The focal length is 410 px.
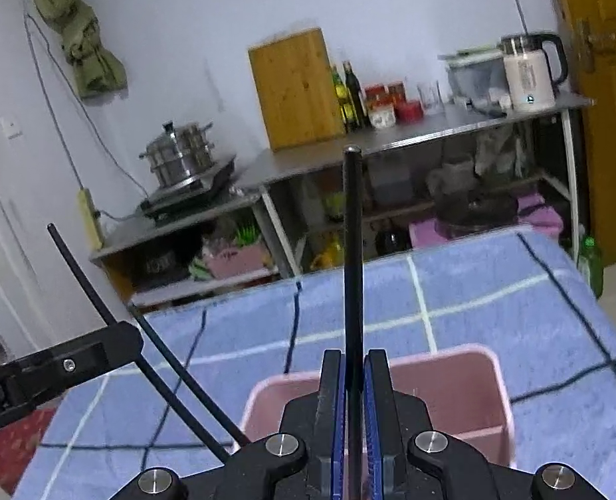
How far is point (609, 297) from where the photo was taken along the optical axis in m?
1.182

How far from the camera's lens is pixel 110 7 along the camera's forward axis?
4.767 feet

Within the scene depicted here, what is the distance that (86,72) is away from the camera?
1475 mm

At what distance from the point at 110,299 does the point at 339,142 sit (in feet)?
3.513

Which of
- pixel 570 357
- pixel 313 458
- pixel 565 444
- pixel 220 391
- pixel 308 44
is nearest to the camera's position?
pixel 313 458

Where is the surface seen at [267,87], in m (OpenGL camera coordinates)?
(-0.172, 0.651, -1.548)

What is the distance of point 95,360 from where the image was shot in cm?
14.7

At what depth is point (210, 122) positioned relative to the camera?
166.9cm

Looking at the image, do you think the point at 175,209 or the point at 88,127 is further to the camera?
the point at 88,127

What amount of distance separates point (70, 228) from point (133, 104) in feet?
2.130

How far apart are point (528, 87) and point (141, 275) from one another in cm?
157.8

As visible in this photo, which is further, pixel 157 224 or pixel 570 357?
pixel 157 224

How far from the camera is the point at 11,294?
118.8 cm

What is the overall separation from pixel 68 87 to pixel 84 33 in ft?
0.783

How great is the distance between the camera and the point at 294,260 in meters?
1.424

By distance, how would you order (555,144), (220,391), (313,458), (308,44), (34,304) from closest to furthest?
(313,458)
(220,391)
(34,304)
(555,144)
(308,44)

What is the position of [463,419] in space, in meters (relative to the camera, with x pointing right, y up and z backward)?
(0.097, -0.108, -0.231)

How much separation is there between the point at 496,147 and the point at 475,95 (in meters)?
0.229

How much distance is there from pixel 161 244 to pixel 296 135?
0.689 meters

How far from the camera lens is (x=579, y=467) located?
22.6cm

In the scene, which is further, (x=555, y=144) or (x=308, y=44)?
(x=308, y=44)

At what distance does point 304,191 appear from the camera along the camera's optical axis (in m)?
1.579

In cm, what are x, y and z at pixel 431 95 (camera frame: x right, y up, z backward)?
(44.8, 57.8, -139.8)
